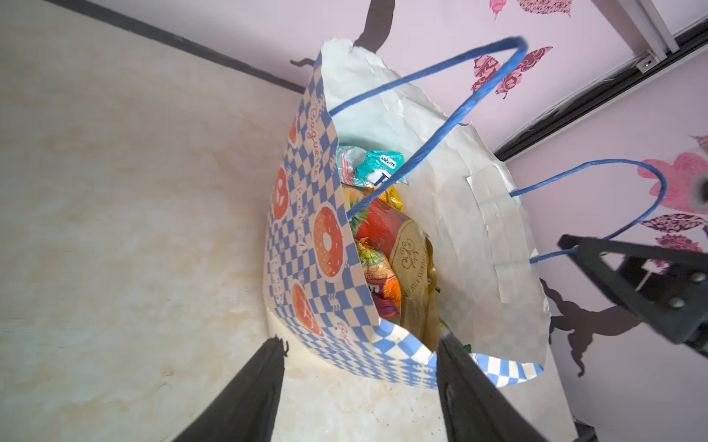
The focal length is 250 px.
Estimate depth: point [374, 295]. I need it in m.
Answer: 0.228 m
Which is more close to camera, point [444, 178] or point [524, 99]?
Answer: point [444, 178]
Camera-to-point [246, 194] range? I need it in m.
Answer: 0.389 m
Taking 0.2 m as the threshold, is point [408, 410] beyond it from the camera? Answer yes or no.
Answer: yes
How far back from the lens is point [599, 49]? I need it in m.
Answer: 0.586 m
